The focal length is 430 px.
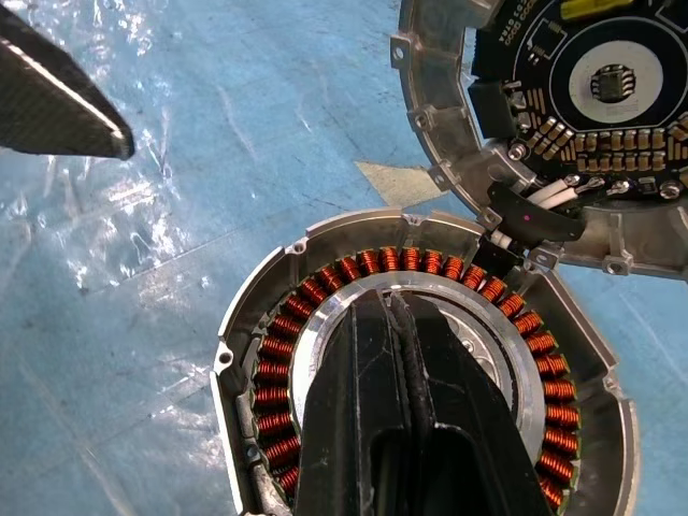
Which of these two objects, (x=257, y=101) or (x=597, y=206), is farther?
(x=257, y=101)

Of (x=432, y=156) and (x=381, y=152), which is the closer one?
(x=432, y=156)

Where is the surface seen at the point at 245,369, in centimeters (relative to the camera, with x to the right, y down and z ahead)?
(-2.3, 2.7, 10.6)

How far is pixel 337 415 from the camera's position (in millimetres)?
61

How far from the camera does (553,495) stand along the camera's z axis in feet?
0.32

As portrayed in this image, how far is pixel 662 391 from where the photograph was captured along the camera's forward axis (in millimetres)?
133

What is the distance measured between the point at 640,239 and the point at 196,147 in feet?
0.51

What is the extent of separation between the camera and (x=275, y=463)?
3.67 inches

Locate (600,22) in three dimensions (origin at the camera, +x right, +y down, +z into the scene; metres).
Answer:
(0.046, -0.042, 0.074)

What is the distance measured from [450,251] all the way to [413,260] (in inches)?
0.51

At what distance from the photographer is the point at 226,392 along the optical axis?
3.93 inches

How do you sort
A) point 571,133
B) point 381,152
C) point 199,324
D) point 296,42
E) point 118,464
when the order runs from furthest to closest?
point 296,42, point 381,152, point 199,324, point 118,464, point 571,133

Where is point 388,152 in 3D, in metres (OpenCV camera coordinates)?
(0.021, -0.046, 0.178)

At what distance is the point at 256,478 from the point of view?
9.3 cm

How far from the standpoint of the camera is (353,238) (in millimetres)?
118

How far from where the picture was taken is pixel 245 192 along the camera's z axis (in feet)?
0.53

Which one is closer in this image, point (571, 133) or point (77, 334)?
point (571, 133)

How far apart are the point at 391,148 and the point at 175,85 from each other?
0.10m

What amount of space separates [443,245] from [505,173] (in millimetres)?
27

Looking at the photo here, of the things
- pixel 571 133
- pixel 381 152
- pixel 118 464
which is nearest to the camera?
pixel 571 133

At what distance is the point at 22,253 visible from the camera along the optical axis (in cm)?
14.2

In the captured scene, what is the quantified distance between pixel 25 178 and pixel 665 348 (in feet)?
0.77
